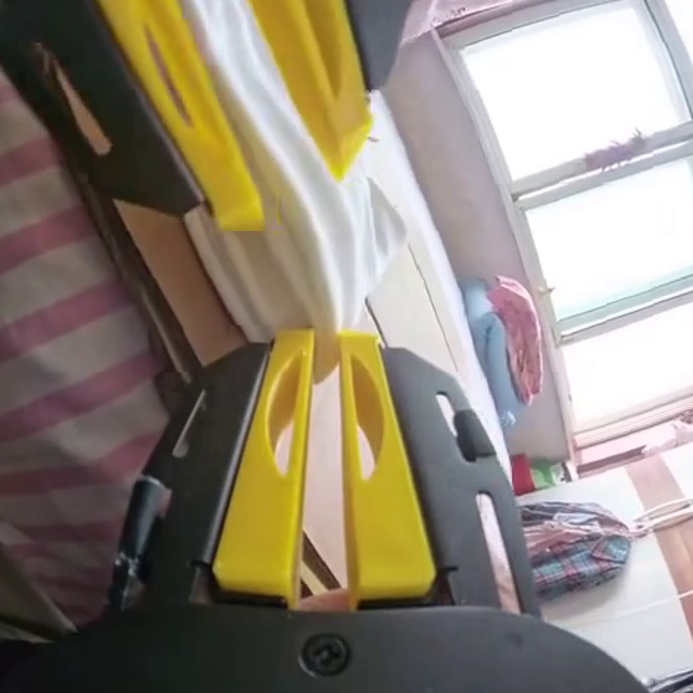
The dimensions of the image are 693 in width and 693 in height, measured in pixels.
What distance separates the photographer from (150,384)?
0.27 m

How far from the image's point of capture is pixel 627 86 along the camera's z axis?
8.539 feet

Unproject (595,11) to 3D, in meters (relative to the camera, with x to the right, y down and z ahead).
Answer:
(2.104, -2.736, 2.373)

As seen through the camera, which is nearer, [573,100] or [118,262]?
[118,262]

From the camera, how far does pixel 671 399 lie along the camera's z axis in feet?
11.51

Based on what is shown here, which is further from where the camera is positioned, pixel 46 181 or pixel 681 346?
pixel 681 346

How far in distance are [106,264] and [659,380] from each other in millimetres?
4654

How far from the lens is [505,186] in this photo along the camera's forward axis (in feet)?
9.76

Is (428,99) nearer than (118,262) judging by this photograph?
No

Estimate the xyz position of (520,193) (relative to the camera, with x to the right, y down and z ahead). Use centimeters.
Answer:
(145.3, -125.5, 313.0)

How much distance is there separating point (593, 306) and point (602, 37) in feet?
7.75

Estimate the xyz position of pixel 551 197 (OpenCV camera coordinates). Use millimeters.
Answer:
(1717, -1221, 3085)

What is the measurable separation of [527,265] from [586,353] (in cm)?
112.4

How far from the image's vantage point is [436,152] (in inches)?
114.63

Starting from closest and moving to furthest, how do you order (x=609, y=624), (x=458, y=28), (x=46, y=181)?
(x=46, y=181) < (x=609, y=624) < (x=458, y=28)

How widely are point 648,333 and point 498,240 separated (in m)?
1.81

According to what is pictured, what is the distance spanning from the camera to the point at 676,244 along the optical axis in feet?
9.90

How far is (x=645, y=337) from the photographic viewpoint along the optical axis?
10.977 feet

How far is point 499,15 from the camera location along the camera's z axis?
8.451 ft

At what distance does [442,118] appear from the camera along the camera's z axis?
2.81 meters

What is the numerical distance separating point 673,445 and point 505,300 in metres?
2.28

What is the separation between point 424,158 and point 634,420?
3.27 meters

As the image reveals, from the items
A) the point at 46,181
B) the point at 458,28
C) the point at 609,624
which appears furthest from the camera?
the point at 458,28
